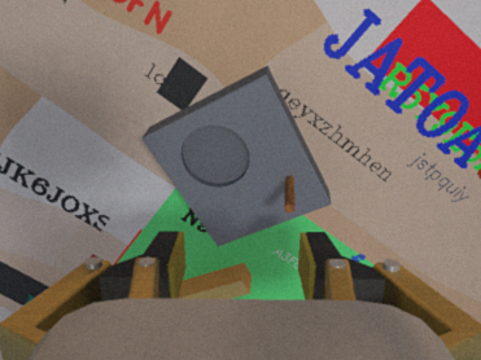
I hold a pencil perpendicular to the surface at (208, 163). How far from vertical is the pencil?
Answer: 0 degrees
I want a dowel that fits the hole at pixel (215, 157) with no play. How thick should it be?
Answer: 2.9 cm
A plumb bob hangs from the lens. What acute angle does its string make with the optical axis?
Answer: 31 degrees
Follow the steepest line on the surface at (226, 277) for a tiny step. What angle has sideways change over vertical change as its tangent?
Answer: 1 degree
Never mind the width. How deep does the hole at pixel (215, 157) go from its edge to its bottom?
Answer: 0.3 cm
